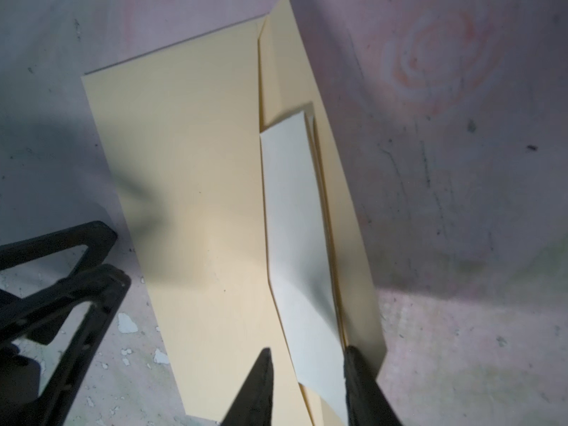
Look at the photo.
- distant one of the spot at x=528, y=404, the spot at x=109, y=366: the spot at x=109, y=366
- 3D distance between the spot at x=501, y=391 and the spot at x=109, y=366: 0.279 m
- the spot at x=509, y=380 depth from viewpoint: 0.098 m
- the spot at x=321, y=177 camera depth: 0.103 m
- lens-to-spot at x=440, y=110 distance: 0.086 m
- true distance the spot at x=509, y=380 to the spot at x=321, y=177: 0.122 m
